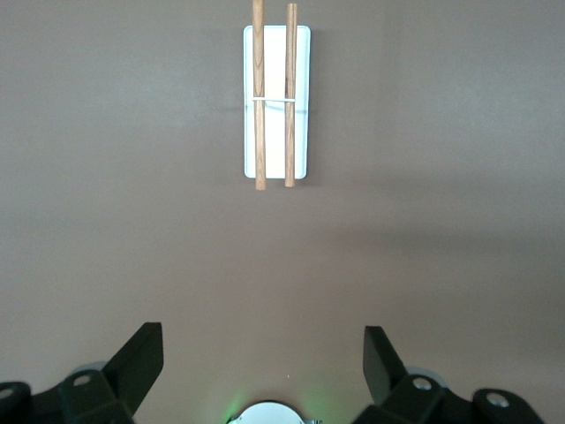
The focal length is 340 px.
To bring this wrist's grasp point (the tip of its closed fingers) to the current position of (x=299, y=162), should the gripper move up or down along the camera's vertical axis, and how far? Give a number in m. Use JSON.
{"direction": "up", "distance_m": 0.151}

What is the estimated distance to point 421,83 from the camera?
1.813 feet

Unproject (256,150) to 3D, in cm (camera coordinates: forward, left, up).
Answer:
(46.3, 3.9, 8.8)

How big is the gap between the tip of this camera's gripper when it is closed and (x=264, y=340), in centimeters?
54.0

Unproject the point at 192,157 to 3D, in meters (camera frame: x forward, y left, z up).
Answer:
(0.598, 0.162, 0.102)

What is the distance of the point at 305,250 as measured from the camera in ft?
2.05

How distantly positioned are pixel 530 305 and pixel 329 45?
58.6 cm

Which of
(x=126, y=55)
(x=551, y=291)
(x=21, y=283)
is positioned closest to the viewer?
(x=126, y=55)

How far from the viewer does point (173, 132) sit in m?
0.59

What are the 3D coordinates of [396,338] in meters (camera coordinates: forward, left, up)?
(0.656, -0.215, -0.237)

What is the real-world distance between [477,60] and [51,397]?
652mm

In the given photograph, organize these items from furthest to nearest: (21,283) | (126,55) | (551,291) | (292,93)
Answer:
(21,283)
(551,291)
(126,55)
(292,93)

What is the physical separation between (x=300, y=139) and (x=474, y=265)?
1.270 feet

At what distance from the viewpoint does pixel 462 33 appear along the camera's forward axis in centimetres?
53.3

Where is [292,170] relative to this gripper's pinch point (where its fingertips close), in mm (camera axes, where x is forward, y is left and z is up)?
(334, -21, 129)

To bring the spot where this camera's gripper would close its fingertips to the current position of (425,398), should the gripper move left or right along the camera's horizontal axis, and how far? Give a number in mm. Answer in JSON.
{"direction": "right", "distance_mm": 51}

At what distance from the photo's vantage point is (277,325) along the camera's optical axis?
66.3cm

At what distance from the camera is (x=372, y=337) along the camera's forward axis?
13.8cm

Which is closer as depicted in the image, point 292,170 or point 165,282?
point 292,170

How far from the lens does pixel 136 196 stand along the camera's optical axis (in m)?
0.62

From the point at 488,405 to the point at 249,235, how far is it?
0.55m

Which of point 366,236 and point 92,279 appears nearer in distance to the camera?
point 366,236

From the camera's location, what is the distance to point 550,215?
0.59 m

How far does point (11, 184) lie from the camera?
2.036ft

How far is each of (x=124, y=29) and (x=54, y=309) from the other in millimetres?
544

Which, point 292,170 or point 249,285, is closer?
point 292,170

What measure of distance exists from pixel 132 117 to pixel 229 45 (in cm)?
20.6
